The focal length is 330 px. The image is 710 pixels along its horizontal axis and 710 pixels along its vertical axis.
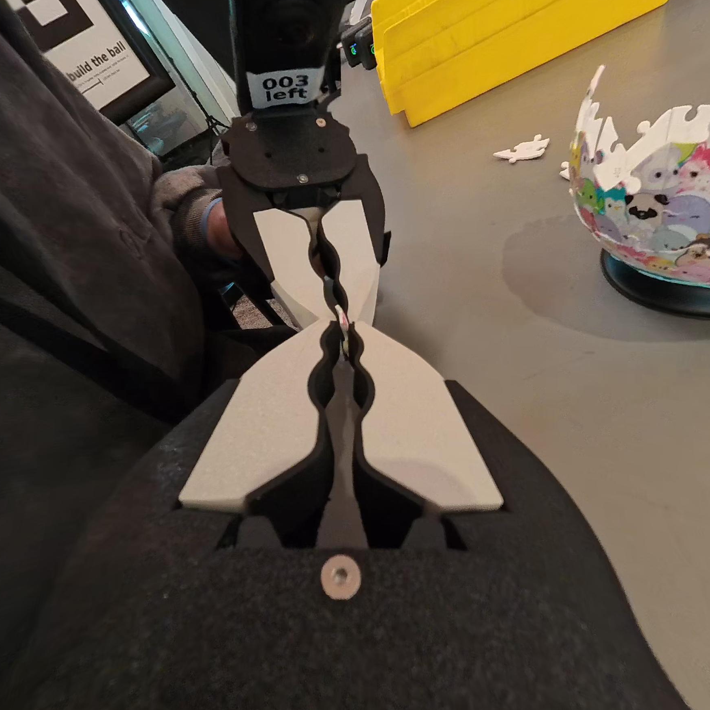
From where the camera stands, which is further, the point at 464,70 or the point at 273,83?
the point at 464,70

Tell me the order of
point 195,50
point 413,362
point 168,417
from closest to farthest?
point 413,362 < point 168,417 < point 195,50

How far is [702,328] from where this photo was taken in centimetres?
16.3

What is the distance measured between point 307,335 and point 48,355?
147 mm

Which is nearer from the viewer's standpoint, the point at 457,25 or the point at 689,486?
the point at 689,486

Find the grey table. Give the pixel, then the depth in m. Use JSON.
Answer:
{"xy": [482, 299], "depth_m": 0.224}

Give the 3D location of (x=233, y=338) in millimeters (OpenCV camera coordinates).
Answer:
(-134, -18, 353)

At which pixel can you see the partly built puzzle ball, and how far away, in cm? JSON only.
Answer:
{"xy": [651, 202], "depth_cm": 12.3}

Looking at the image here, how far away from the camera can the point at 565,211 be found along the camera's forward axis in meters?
0.238

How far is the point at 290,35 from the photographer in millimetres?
136

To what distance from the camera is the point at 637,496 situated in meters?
0.138

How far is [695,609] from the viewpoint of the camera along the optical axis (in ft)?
0.381

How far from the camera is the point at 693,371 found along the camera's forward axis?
155 millimetres

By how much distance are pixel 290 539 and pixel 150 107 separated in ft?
14.709

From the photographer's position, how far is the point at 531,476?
7.0 cm

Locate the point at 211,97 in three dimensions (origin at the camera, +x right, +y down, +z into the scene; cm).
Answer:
(-165.6, -294.0, 364.4)

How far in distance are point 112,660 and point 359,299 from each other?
0.505 feet

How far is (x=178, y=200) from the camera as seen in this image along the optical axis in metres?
0.279

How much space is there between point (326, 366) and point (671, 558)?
146 millimetres
